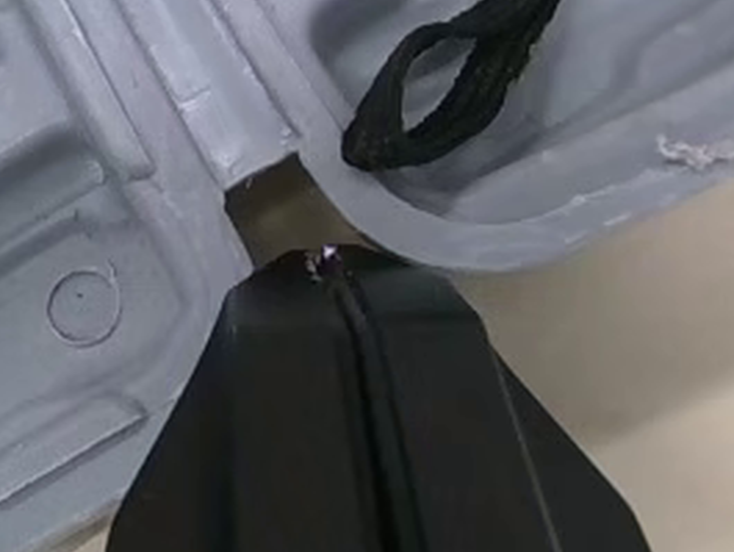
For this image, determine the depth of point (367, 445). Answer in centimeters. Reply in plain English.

The range from the camera to point (367, 445) is 7.0 centimeters.

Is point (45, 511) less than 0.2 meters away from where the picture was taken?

Yes.

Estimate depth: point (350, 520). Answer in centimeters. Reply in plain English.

From where the picture was taken, point (350, 520) is about 6.5 centimeters away.

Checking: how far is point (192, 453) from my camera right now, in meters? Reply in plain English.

In camera coordinates, point (192, 453) has a depth of 0.074 meters.

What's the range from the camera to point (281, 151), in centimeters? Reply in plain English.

Seen from the camera, point (281, 151) lies at a depth of 10.1 centimeters.

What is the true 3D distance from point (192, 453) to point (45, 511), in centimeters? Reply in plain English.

Measured point to point, point (192, 453) and point (45, 511) are 2.3 centimeters apart.

